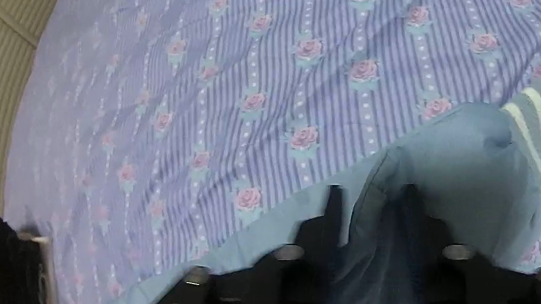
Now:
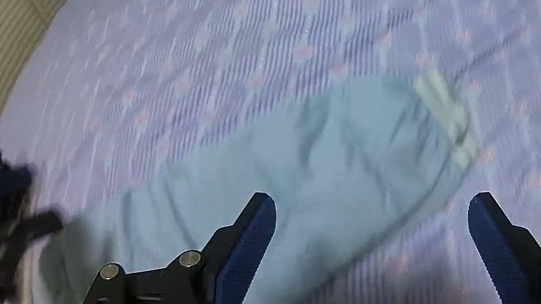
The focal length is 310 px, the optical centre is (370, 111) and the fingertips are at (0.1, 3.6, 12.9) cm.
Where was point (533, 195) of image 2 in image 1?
out of view
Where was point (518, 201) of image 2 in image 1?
out of view
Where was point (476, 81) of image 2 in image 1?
out of view
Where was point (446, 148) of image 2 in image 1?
[535, 178]
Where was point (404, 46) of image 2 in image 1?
[448, 23]
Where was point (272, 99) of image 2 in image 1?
[276, 126]
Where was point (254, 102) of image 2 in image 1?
[254, 133]
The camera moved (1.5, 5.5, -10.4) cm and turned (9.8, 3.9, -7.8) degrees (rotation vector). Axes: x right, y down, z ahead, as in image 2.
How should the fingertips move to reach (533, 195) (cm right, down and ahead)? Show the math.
In image 1: out of view, so can't triangulate
Depth by eye: about 26.8 cm
Right of the camera: about 16.2 cm
Down from the camera: about 8.4 cm
From the fingertips = (right, down, depth) - fingertips = (16.2, 8.4, 26.8) - (0.1, 3.6, 12.9) = (16.1, 4.8, 13.9) cm
If I closed now, would that point be between the fingertips? no
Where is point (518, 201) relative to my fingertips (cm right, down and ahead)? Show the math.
In image 1: out of view, so can't triangulate
Depth by eye: about 26.6 cm
Right of the camera: about 14.3 cm
Down from the camera: about 8.8 cm
From the fingertips = (right, down, depth) - fingertips = (14.3, 8.8, 26.6) - (0.1, 3.6, 12.9) = (14.2, 5.2, 13.7) cm
If I closed now, would that point be between the fingertips? no
